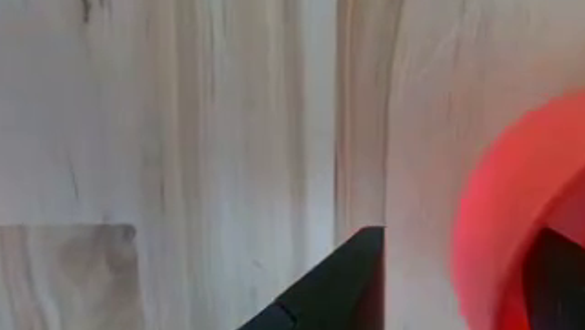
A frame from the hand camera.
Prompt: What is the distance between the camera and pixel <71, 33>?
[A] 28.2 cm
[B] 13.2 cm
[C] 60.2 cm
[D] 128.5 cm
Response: B

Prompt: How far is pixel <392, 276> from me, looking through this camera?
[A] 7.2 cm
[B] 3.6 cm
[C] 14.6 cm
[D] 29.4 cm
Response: C

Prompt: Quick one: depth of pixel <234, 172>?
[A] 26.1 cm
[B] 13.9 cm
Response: B

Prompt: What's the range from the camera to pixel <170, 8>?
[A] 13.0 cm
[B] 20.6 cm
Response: A

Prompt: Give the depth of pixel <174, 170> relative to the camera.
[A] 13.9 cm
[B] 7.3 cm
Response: A

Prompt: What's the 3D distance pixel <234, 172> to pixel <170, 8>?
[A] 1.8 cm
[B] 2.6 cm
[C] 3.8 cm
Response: C

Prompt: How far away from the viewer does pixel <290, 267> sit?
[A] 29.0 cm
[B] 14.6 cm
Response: B

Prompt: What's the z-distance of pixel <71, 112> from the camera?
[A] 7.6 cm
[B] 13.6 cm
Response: B

